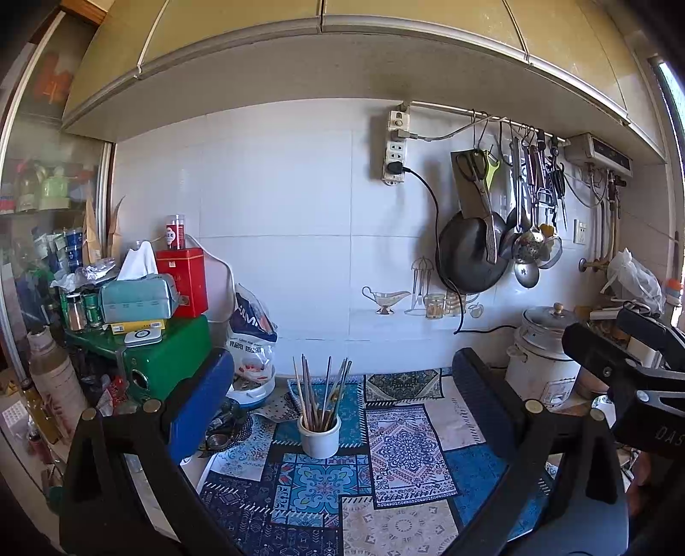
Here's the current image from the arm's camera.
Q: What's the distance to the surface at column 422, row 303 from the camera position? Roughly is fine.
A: 71 cm.
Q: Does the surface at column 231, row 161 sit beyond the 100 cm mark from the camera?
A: no
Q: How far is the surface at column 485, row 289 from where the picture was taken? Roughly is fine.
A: It's roughly 66 cm from the lens.
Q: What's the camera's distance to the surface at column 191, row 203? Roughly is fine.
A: About 67 cm from the camera.
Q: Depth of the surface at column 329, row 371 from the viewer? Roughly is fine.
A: About 70 cm from the camera.
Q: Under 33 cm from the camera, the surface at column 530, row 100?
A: no
